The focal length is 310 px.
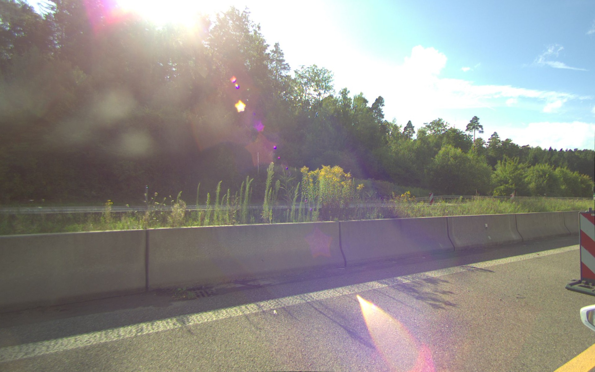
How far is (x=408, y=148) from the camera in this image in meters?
66.9

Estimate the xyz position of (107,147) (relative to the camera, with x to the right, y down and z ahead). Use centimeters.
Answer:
(-1439, -295, 2278)

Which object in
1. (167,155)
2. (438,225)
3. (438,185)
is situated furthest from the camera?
(438,185)

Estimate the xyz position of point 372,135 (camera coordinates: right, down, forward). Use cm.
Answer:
(1404, -997, 5932)

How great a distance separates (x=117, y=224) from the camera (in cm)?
455

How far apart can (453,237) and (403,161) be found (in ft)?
165

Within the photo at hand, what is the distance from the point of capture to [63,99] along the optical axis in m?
23.3

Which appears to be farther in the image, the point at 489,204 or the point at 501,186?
the point at 501,186

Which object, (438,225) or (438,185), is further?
(438,185)

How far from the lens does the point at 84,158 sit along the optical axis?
22307 millimetres

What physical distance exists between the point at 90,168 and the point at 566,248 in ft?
87.6

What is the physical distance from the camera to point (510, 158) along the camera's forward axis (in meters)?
54.4

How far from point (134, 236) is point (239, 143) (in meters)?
25.8

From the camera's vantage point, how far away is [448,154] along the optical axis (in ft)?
139

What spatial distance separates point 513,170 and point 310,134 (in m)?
36.3

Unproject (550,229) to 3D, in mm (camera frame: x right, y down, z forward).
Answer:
(4273, 678, 5203)

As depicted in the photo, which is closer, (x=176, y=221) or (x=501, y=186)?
(x=176, y=221)

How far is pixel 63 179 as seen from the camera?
2176 centimetres

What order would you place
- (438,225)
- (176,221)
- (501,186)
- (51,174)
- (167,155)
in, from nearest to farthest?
(176,221) → (438,225) → (51,174) → (167,155) → (501,186)

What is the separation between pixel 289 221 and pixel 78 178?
2300cm

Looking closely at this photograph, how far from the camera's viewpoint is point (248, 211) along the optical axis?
6.83 meters

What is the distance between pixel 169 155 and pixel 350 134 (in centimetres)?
3785

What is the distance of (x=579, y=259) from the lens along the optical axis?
4.99 m
